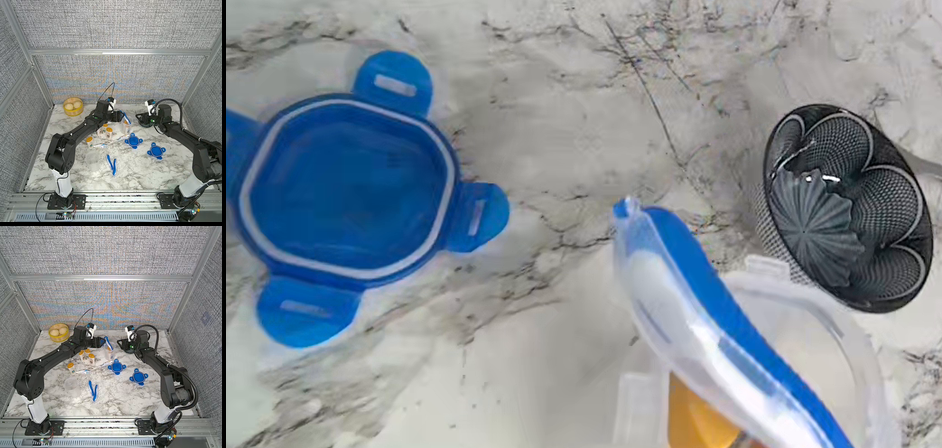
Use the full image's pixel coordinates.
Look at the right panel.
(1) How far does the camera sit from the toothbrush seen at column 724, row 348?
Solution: 14.4 centimeters
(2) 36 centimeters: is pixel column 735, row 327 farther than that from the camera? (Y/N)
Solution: N
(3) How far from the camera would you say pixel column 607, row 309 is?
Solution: 30.1 centimeters
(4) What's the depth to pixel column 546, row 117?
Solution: 32.8 centimeters
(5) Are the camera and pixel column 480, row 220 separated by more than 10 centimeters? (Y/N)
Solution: Y
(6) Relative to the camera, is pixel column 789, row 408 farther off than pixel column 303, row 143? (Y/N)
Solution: N
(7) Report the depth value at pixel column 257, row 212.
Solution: 26.7 centimeters
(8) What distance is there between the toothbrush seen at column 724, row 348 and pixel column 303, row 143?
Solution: 21.1 centimeters
